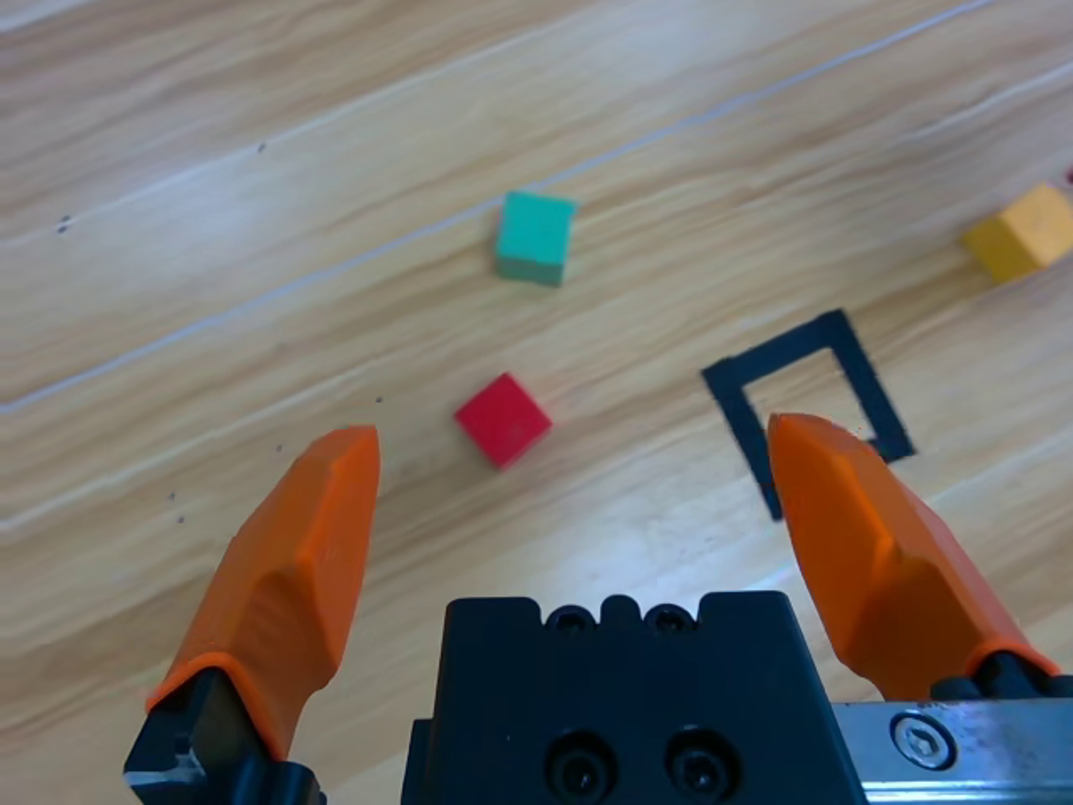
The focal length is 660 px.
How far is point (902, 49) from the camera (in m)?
0.447
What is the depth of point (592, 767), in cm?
6.4
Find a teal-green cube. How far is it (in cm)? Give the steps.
Position in the image: (533, 227)
Opposite edges: (527, 281), (541, 197)
Span in pixels = sqrt((541 - 527)^2 + (281 - 197)^2) = 85 px
Physical span: about 5.0 cm
Distance = focal length * physical span / span in pixels = 660 * 5.0 / 85 = 38.8 cm
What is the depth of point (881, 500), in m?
0.102
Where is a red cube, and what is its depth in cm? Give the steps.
Position in the image: (500, 418)
Opposite edges: (480, 393), (527, 448)
Span in pixels = sqrt((527 - 480)^2 + (448 - 393)^2) = 72 px
Physical span: about 4.0 cm
Distance = focal length * physical span / span in pixels = 660 * 4.0 / 72 = 36.7 cm
